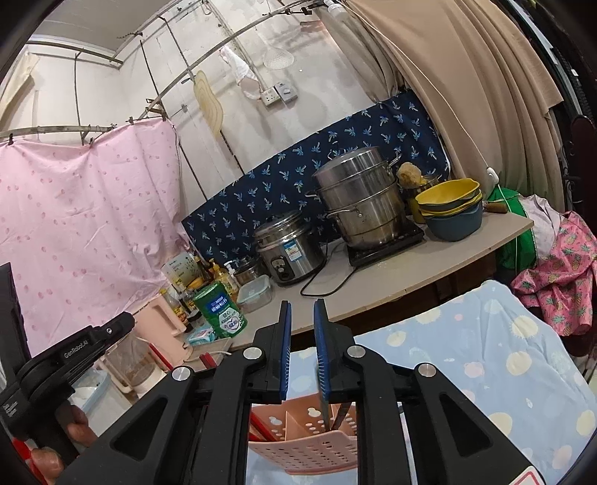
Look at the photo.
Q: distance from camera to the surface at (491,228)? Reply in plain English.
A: The depth of the surface at (491,228) is 21.4 in.
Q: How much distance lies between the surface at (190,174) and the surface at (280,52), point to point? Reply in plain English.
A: Going straight from the surface at (190,174) to the surface at (280,52) covers 34.3 in.
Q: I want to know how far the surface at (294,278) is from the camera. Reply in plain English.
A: The picture puts the surface at (294,278) at a depth of 36.2 in.
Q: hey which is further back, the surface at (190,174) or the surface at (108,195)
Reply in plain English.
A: Of the surface at (190,174) and the surface at (108,195), the camera is farther from the surface at (190,174).
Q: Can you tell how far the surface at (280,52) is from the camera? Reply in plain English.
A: In this image, the depth of the surface at (280,52) is roughly 31.1 in.
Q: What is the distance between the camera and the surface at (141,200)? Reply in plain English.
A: Measured from the camera, the surface at (141,200) is 37.5 in away.
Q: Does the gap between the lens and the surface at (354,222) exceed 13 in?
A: yes
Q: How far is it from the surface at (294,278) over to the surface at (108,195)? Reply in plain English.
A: A straight line from the surface at (294,278) to the surface at (108,195) would be 38.5 in long.
